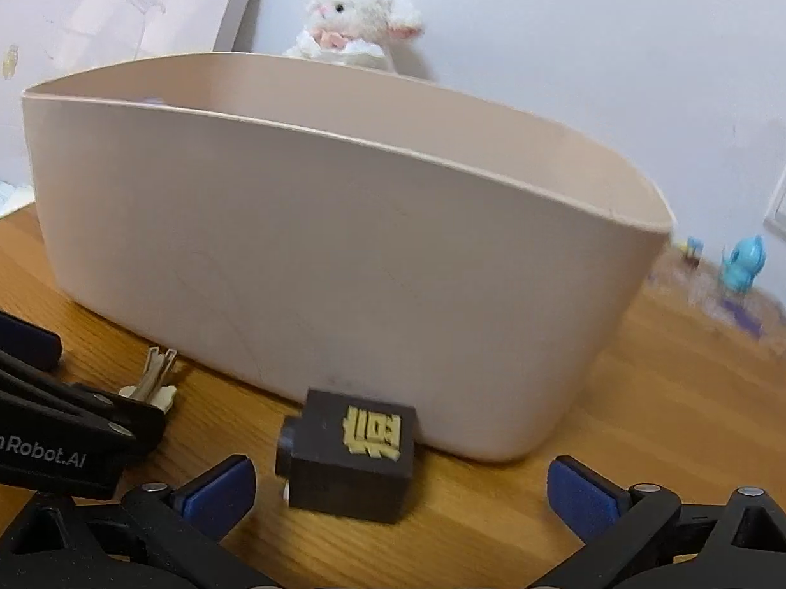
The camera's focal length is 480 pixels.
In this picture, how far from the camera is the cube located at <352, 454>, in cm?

Roughly 14.5 cm from the viewpoint.

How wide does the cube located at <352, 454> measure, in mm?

Roughly 43 mm.

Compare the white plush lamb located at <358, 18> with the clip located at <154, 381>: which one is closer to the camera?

The clip sits closer.

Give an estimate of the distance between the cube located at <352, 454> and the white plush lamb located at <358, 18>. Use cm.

They're about 50.7 cm apart.

